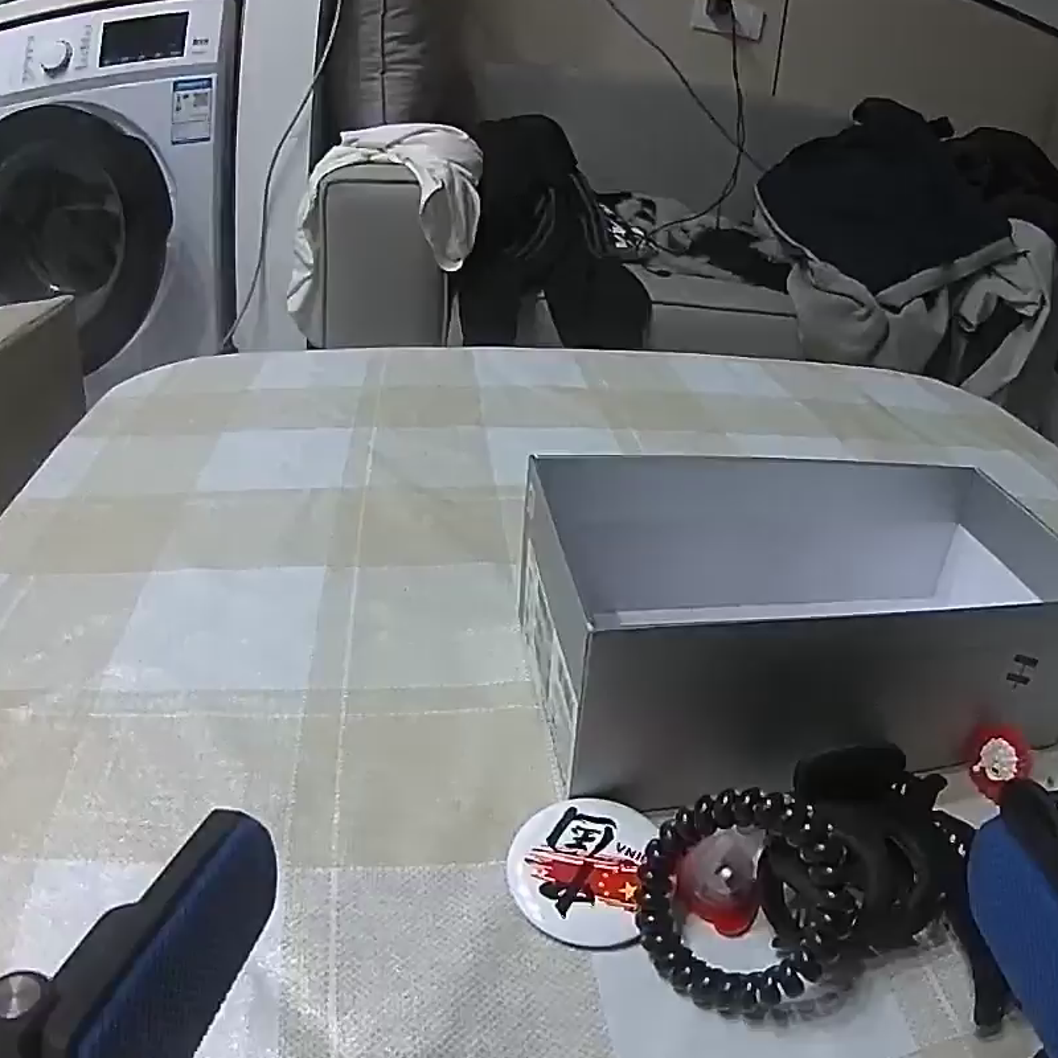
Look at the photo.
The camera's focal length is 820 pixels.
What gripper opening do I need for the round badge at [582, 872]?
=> ~3.3cm.
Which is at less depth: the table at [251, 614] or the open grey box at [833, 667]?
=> The open grey box.
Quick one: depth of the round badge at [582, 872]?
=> ~19.5cm.
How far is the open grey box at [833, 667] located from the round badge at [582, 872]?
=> ~8.4cm.
